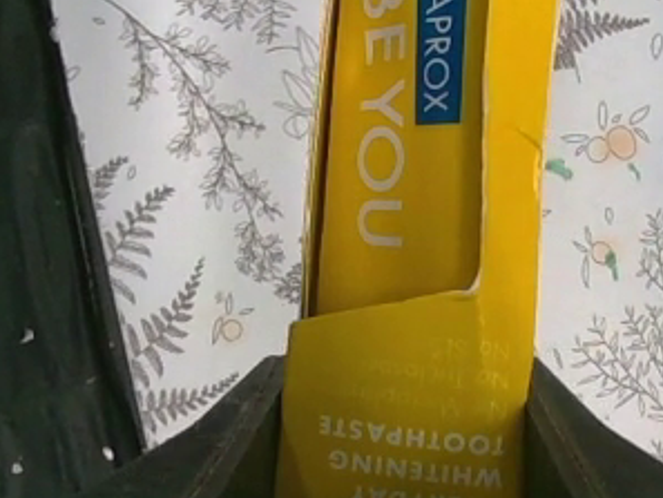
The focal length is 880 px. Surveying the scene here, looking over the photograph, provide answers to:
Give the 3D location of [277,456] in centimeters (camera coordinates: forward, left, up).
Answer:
(11.9, 0.7, -2.8)

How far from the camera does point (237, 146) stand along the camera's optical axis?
1.074ft

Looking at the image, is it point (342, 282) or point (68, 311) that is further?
point (68, 311)

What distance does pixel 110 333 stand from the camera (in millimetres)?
324

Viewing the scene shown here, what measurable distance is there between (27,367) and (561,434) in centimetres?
26.0

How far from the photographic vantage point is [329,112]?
137mm

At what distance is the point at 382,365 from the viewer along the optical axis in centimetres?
11.6

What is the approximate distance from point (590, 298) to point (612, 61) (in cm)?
9.1

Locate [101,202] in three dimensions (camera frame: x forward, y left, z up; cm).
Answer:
(32.6, 8.3, 1.7)

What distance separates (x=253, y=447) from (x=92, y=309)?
0.768 ft

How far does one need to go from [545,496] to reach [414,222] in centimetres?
4.6

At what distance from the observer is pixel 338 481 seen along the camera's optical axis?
11.8 cm

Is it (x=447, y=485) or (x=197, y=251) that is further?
(x=197, y=251)

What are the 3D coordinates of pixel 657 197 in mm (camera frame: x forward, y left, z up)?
(324, -124, 20)

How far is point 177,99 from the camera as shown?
329 millimetres

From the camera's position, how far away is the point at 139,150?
32.7cm

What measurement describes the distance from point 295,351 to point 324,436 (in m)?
0.01

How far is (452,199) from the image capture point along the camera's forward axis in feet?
0.40

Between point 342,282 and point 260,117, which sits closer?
point 342,282

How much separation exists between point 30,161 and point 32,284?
0.04 metres

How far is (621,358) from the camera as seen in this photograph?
31.9cm
